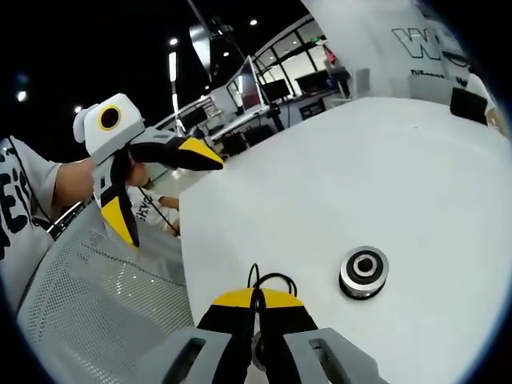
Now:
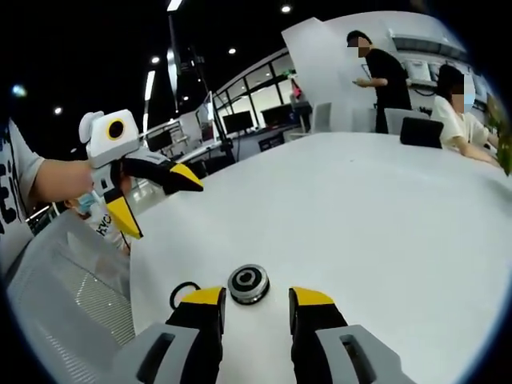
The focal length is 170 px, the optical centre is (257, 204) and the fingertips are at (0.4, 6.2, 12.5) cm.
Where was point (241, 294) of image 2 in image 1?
[356, 286]
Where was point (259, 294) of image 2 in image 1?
[376, 288]
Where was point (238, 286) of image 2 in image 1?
[355, 275]
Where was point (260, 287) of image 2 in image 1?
[380, 280]
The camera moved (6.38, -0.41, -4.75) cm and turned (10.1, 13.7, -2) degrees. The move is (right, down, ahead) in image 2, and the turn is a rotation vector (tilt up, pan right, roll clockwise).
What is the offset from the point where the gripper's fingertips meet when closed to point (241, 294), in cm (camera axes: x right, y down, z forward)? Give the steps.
Match in image 1: (356, 286)
Lens distortion: too large to triangulate
Depth by eye ≈ 14.6 cm
Right of the camera ≈ -1.6 cm
Down from the camera ≈ 8.7 cm
Offset = (right, down, depth) − fingertips = (-1.6, 8.7, 14.6) − (0.4, 6.2, 12.5) = (-2.0, 2.5, 2.1) cm
Would closing now pinch that exact spot? no
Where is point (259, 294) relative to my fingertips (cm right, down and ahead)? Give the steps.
Match in image 1: (376, 288)
Lens distortion: too large to triangulate
Depth by eye ≈ 14.8 cm
Right of the camera ≈ 0.2 cm
Down from the camera ≈ 8.8 cm
Offset = (right, down, depth) − fingertips = (0.2, 8.8, 14.8) − (0.4, 6.2, 12.5) = (-0.2, 2.6, 2.3) cm
Would closing now pinch that exact spot? no
